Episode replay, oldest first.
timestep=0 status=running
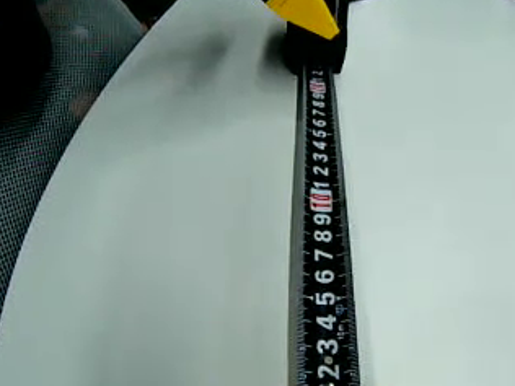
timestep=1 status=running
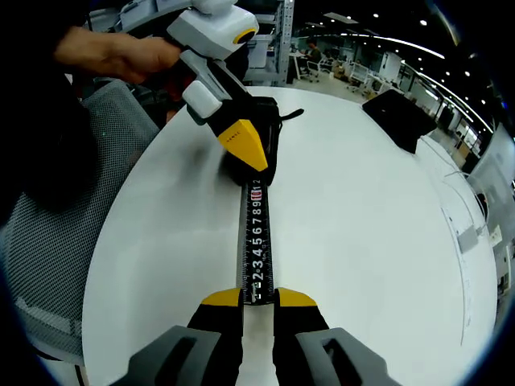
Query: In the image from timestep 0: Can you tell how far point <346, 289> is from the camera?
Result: Roughly 12.8 centimetres.
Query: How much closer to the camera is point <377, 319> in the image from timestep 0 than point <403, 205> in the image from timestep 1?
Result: 6.0 centimetres.
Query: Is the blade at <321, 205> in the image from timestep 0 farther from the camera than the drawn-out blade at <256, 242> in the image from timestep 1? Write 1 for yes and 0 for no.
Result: 1
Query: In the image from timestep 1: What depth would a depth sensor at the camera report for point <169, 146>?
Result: Roughly 24.9 centimetres.
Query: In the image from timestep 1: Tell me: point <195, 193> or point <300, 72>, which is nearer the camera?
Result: Point <195, 193>.
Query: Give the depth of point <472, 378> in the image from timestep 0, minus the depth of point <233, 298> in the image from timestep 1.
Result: 2.4 centimetres.
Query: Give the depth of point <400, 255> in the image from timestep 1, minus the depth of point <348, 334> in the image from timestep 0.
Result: 3.7 centimetres.
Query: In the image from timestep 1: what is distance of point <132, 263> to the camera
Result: Roughly 13.5 centimetres.
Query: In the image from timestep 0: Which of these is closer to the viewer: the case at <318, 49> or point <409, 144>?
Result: Point <409, 144>.
